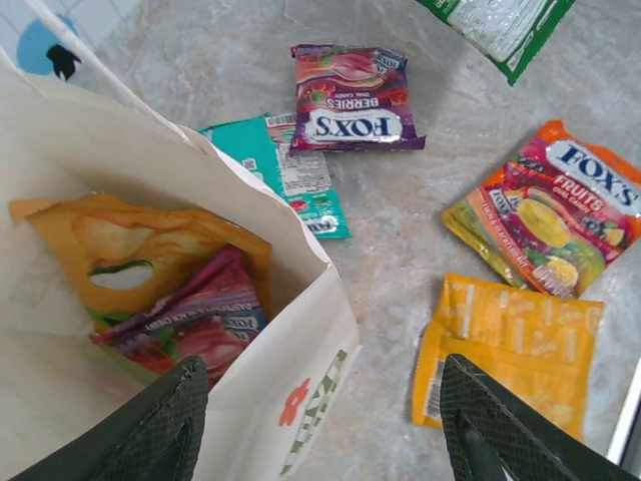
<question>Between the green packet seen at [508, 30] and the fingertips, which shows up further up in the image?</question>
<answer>the green packet seen at [508, 30]</answer>
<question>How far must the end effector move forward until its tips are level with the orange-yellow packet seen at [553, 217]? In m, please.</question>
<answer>~0.251 m</answer>
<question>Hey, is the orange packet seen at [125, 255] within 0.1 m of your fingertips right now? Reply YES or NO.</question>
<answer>NO</answer>
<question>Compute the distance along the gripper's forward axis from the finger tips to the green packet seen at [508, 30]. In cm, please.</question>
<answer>~26.1 cm</answer>
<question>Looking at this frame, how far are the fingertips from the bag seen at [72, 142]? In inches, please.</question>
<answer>~7.1 in</answer>
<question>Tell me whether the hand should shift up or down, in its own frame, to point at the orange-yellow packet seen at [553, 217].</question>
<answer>down</answer>
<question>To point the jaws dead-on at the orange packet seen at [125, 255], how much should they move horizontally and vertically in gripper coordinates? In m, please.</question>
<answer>0.126 m to the left, 0.049 m down</answer>
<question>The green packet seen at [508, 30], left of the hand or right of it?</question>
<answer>right</answer>
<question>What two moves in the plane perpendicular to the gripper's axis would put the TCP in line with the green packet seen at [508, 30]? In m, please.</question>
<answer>0.139 m to the right, 0.080 m up</answer>
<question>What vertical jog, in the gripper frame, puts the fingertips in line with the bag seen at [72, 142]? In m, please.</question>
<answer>0.028 m up</answer>
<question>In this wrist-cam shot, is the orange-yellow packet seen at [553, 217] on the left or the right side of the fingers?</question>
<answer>right</answer>
